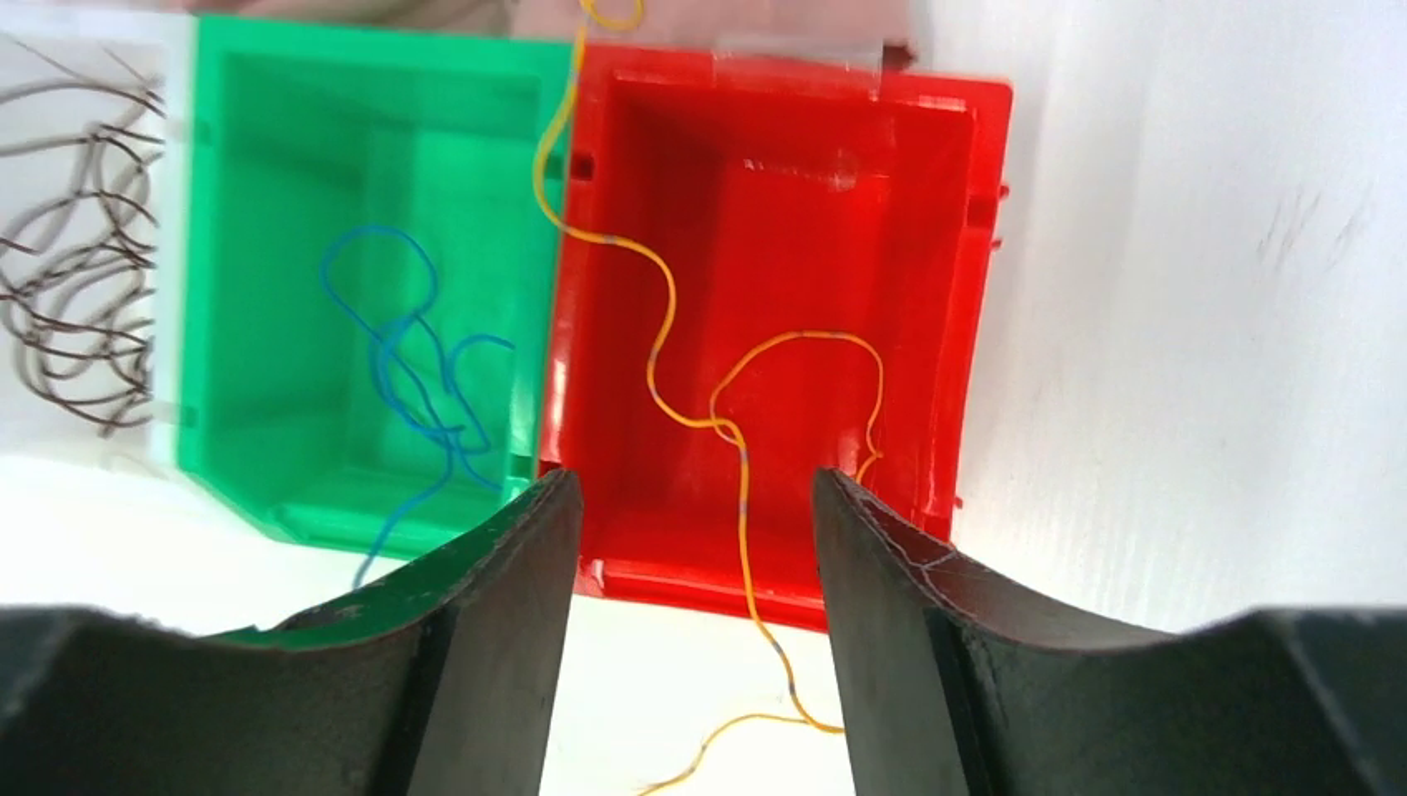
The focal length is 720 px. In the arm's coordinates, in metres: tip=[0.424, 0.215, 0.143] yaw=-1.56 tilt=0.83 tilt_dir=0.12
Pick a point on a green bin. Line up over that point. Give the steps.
Green bin: at (364, 125)
Going straight down, the gripper lands at: (738, 422)
Gap right in the image ≈ -0.146 m
Gap up in the image ≈ 0.117 m
Image right, in the arm's axes = (cos(yaw), sin(yaw)) = (cos(-1.56), sin(-1.56)) = (0.011, -1.000)
Image up, in the arm's axes = (-sin(yaw), cos(yaw)) = (1.000, 0.011)
Move = gap right · image right + gap up · image up = -0.146 · (0.011, -1.000) + 0.117 · (1.000, 0.011) = (0.115, 0.147) m
Target = tip + move = (0.424, 0.215) + (0.115, 0.147) = (0.539, 0.362) m
Length of the move = √(0.115² + 0.147²) = 0.187 m
Lined up already (within 0.02 m)? 0.187 ≥ 0.02, so no
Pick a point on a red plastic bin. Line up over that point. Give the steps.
Red plastic bin: at (798, 174)
Going straight down, the gripper lands at: (738, 422)
Gap right in the image ≈ 0.023 m
Gap up in the image ≈ 0.094 m
Image right, in the arm's axes = (cos(yaw), sin(yaw)) = (cos(-1.56), sin(-1.56)) = (0.011, -1.000)
Image up, in the arm's axes = (-sin(yaw), cos(yaw)) = (1.000, 0.011)
Move = gap right · image right + gap up · image up = 0.023 · (0.011, -1.000) + 0.094 · (1.000, 0.011) = (0.094, -0.022) m
Target = tip + move = (0.424, 0.215) + (0.094, -0.022) = (0.518, 0.193) m
Length of the move = √(0.094² + (-0.022)²) = 0.097 m
Lined up already (within 0.02 m)? 0.097 ≥ 0.02, so no
